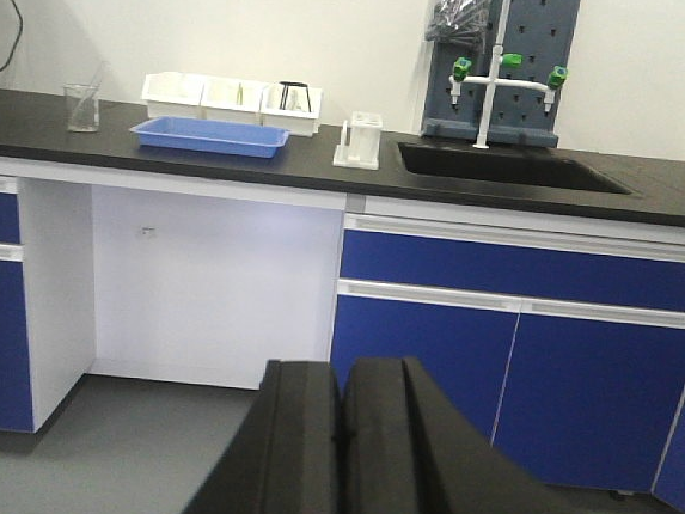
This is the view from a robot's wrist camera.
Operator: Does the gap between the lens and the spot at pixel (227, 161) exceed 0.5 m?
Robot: yes
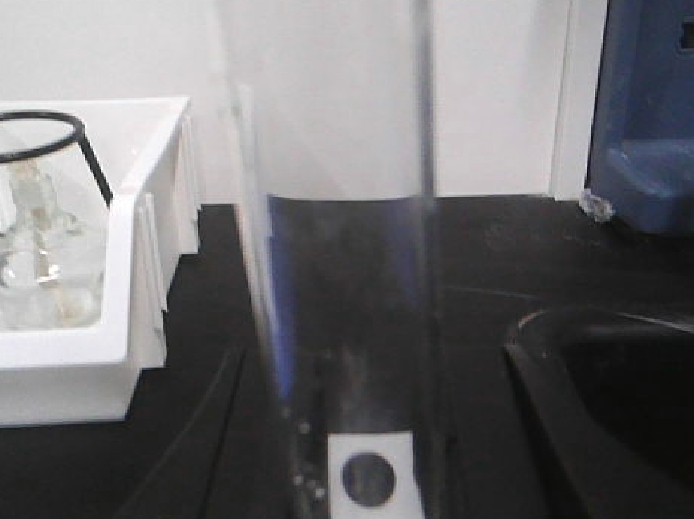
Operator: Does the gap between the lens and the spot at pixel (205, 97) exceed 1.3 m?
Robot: no
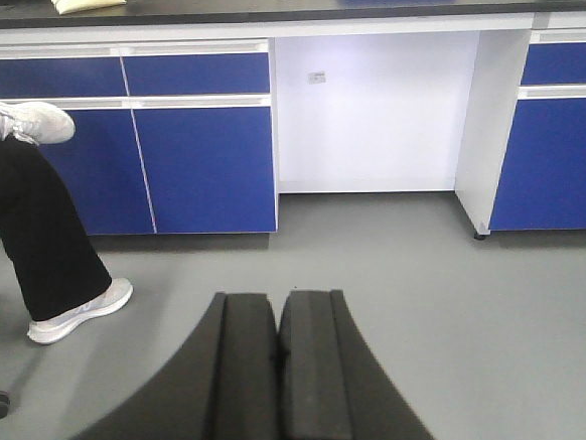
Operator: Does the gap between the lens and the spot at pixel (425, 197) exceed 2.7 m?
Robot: no
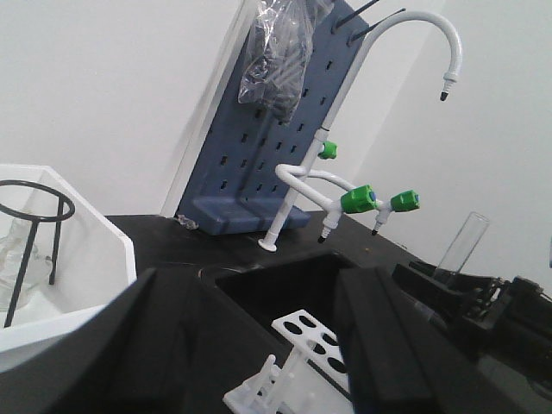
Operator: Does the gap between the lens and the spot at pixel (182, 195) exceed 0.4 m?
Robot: yes
